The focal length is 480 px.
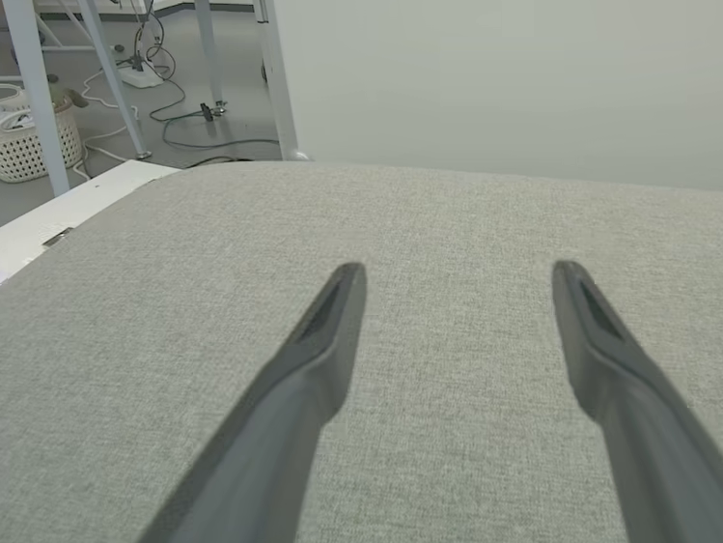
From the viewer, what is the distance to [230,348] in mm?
251

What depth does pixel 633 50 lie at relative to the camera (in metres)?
0.481

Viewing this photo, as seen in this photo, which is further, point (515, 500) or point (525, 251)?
point (525, 251)

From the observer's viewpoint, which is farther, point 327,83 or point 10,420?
point 327,83

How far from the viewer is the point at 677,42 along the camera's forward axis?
459mm

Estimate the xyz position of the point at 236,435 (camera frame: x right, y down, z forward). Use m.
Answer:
(-0.017, 0.022, 0.069)

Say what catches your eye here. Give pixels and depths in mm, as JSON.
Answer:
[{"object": "white basket", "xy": [20, 146], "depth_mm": 1181}]

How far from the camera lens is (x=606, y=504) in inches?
6.54

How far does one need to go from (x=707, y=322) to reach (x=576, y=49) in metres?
0.404

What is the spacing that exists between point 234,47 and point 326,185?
6.959 feet

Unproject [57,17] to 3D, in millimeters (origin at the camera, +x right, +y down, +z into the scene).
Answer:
(-1606, -1350, 2646)

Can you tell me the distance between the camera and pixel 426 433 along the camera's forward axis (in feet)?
0.651

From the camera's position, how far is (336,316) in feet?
0.291

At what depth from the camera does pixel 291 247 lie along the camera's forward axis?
1.026 ft

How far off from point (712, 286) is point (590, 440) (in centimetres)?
13.7

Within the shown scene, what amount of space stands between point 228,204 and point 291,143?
364 millimetres

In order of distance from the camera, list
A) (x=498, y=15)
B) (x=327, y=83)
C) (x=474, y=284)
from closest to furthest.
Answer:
(x=474, y=284) → (x=498, y=15) → (x=327, y=83)

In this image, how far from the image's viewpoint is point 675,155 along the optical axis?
53.3 centimetres
